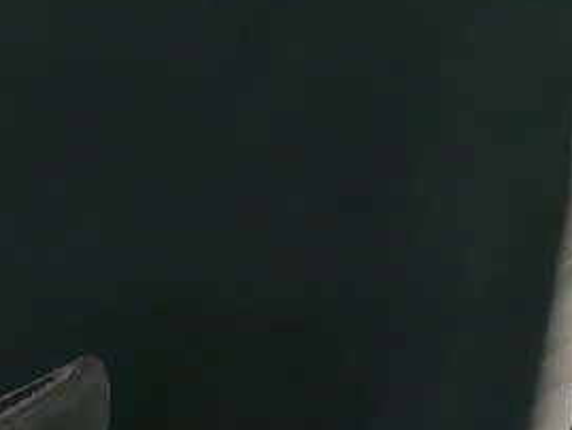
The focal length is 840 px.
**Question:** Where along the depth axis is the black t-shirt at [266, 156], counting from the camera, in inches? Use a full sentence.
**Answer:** The z-distance from the camera to the black t-shirt at [266, 156] is 10.4 inches.

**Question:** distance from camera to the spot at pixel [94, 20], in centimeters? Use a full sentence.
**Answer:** From the viewpoint of this photo, the spot at pixel [94, 20] is 24.9 centimeters away.

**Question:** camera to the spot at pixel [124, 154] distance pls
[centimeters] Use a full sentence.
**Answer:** The depth of the spot at pixel [124, 154] is 24.9 centimeters.

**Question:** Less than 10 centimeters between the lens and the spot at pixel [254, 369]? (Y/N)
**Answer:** N

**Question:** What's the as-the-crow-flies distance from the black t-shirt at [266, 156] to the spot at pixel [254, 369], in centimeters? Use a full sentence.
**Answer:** The estimated distance from the spot at pixel [254, 369] to the black t-shirt at [266, 156] is 6.6 centimeters.

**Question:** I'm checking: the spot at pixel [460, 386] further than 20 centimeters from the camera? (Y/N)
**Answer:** Y

